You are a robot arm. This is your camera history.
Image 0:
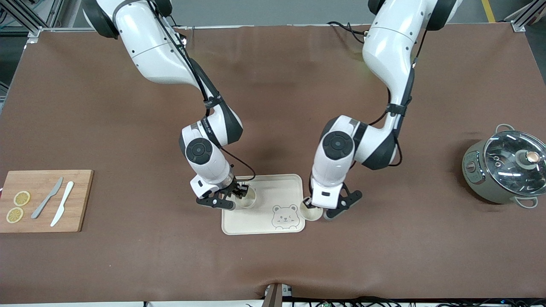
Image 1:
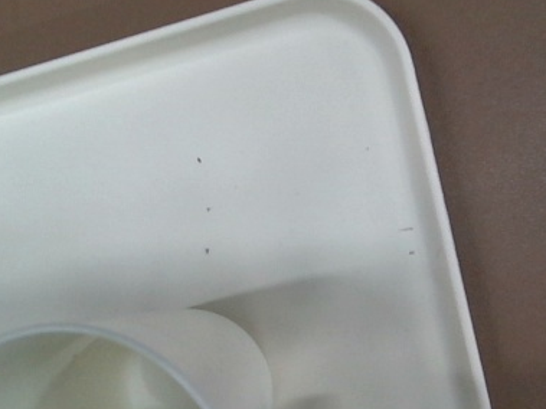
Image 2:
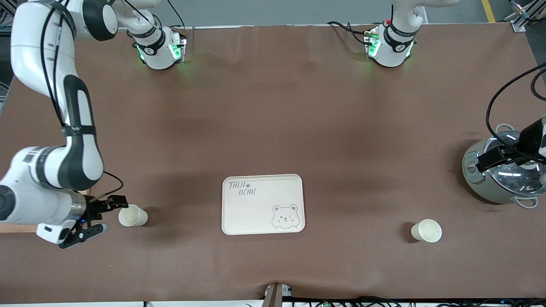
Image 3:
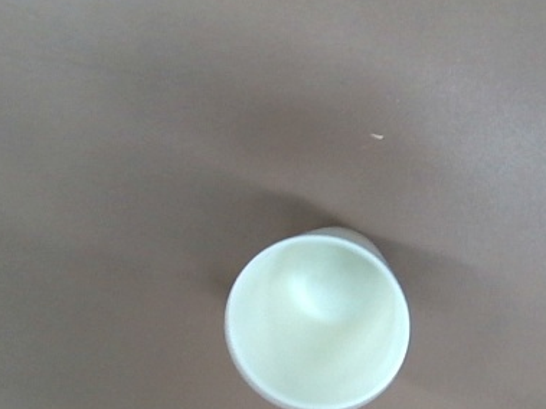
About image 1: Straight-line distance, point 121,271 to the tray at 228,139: sixty-three millimetres.
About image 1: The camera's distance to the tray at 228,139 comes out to two hundred three millimetres.
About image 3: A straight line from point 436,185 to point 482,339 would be eighty-eight millimetres long.
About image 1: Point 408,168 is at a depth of one hundred eighty-seven millimetres.
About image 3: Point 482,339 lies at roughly two hundred ninety-one millimetres from the camera.
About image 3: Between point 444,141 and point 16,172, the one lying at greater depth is point 16,172.
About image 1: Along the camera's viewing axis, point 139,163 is two hundred eleven millimetres out.
